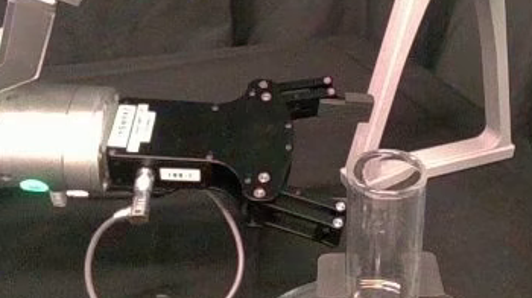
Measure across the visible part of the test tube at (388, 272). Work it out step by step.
Physical size ≈ 1.6 cm
Edge pixels: (347, 272), (418, 272)
Size in the image = 418 - 347 = 71 px
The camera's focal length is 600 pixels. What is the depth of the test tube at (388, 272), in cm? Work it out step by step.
Distance from the camera = focal length × physical size / size in the image = 600 × 1.6 / 71 = 13.5 cm
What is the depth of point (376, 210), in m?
0.13
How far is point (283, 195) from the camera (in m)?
0.31
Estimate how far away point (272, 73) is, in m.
0.72
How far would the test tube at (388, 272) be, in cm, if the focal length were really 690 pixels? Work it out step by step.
Distance from the camera = focal length × physical size / size in the image = 690 × 1.6 / 71 = 15.5 cm
